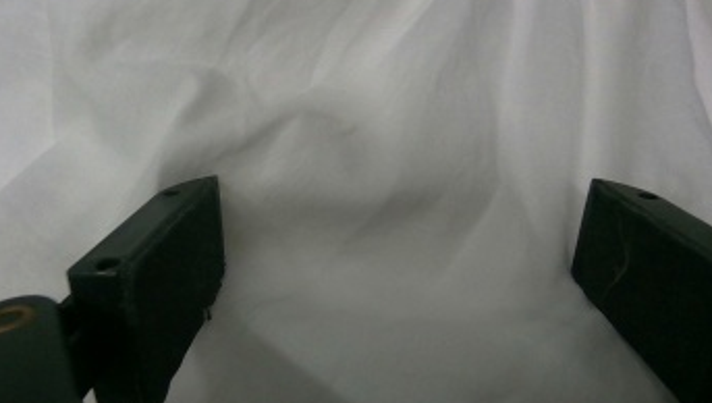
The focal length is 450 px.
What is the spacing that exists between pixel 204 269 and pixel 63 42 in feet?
0.321

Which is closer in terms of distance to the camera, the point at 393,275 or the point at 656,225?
the point at 656,225

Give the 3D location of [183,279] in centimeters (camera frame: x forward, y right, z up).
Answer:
(8.3, -3.2, -1.4)

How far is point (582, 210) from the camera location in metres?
0.119

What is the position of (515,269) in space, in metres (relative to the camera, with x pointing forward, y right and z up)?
(0.112, 0.039, -0.017)

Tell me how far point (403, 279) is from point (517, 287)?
0.027m

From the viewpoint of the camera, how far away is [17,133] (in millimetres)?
131

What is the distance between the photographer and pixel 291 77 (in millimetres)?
138

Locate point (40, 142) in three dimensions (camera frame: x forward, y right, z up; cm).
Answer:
(13.0, -9.2, 1.7)

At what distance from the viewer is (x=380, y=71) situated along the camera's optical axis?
13.7cm

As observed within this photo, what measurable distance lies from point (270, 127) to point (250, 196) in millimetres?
22

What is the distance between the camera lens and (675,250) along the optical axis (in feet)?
0.244

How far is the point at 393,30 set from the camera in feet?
0.481

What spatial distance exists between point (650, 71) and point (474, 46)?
0.053 m

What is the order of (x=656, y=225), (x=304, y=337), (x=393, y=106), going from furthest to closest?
(x=393, y=106)
(x=304, y=337)
(x=656, y=225)

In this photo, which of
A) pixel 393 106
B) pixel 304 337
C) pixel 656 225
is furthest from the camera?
pixel 393 106

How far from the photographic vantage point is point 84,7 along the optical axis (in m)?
0.138

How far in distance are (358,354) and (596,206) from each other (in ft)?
0.195

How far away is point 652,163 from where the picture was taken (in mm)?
120

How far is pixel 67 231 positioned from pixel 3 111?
5.4 cm

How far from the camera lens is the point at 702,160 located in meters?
0.116

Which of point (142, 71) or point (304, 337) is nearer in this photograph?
point (304, 337)
